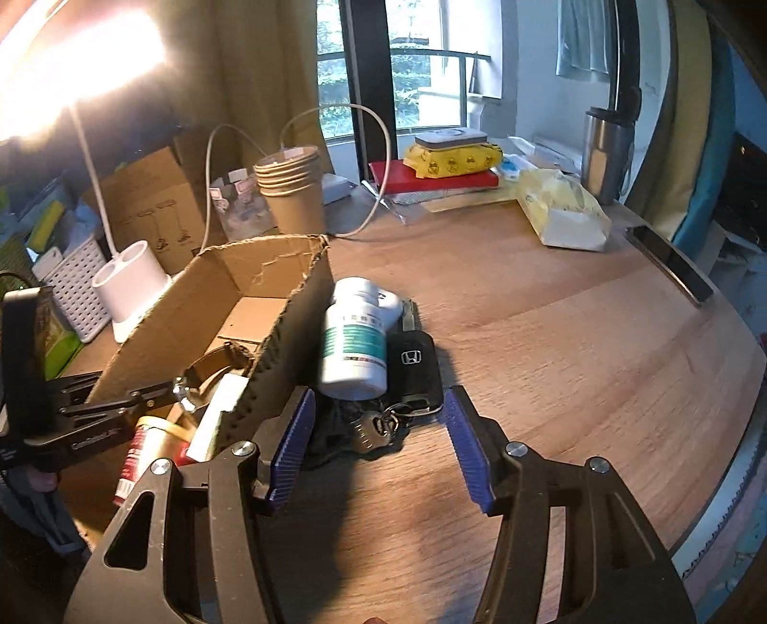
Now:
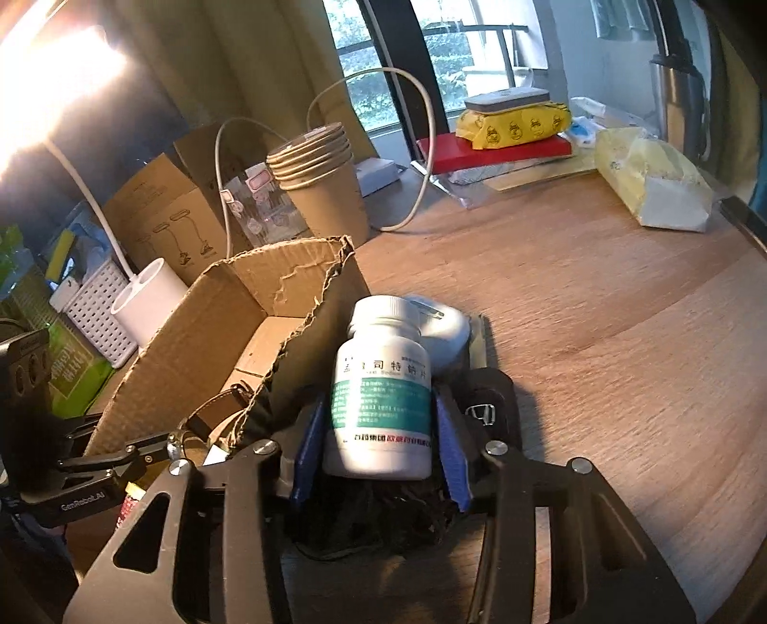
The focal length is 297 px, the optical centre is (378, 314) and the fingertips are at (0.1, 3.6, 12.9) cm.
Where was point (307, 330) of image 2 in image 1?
[295, 303]
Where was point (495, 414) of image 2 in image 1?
[422, 356]
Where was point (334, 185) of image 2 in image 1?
[306, 197]
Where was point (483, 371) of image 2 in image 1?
[414, 332]
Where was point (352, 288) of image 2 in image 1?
[323, 274]
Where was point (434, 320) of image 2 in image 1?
[379, 299]
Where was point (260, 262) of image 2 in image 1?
[246, 250]
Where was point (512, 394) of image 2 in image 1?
[433, 349]
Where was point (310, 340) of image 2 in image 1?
[297, 310]
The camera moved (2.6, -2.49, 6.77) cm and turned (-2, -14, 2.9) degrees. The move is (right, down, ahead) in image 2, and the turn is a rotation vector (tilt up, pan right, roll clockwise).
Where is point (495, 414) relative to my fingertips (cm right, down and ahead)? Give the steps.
Same point in image 1: (422, 356)
Lens distortion: too large to triangulate
Depth ≈ 11.6 cm
Right of the camera ≈ 5.1 cm
Down from the camera ≈ 4.3 cm
From the fingertips = (right, down, depth) - fingertips = (5.1, 4.3, 11.6) - (0.1, 3.6, 12.9) = (5.0, 0.7, -1.3) cm
Between the fingers? maybe
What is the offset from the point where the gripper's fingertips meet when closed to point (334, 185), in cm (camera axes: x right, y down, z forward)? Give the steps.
Same point in image 1: (306, 197)
Lens distortion: too large to triangulate
Depth ≈ 22.8 cm
Right of the camera ≈ -3.7 cm
Down from the camera ≈ -10.7 cm
From the fingertips = (right, down, depth) - fingertips = (-3.7, -10.7, 22.8) - (0.1, 3.6, 12.9) = (-3.8, -14.3, 9.9) cm
Between the fingers? no
